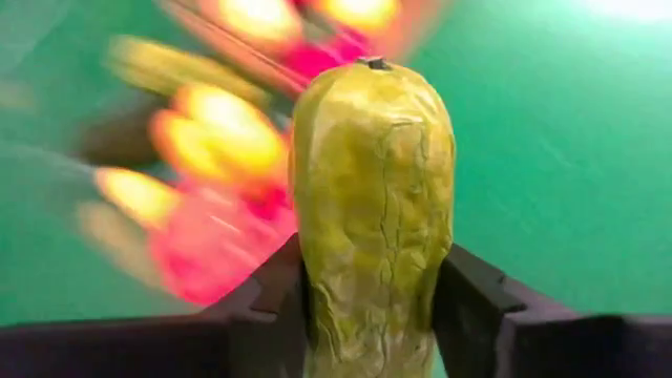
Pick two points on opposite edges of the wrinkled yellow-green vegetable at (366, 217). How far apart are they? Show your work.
Actual size ~ 3.6 cm
Edges: (299, 217), (452, 217)
Size in the image = 452 - 299 = 153 px
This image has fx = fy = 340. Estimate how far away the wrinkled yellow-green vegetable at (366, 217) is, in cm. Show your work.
Distance from the camera = focal length * actual size / size in the image = 340 * 3.6 / 153 = 8.0 cm
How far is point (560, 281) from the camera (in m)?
0.28
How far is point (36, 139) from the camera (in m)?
0.30
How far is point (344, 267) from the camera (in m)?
0.08
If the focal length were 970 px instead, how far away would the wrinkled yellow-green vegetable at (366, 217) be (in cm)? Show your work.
Distance from the camera = focal length * actual size / size in the image = 970 * 3.6 / 153 = 22.8 cm
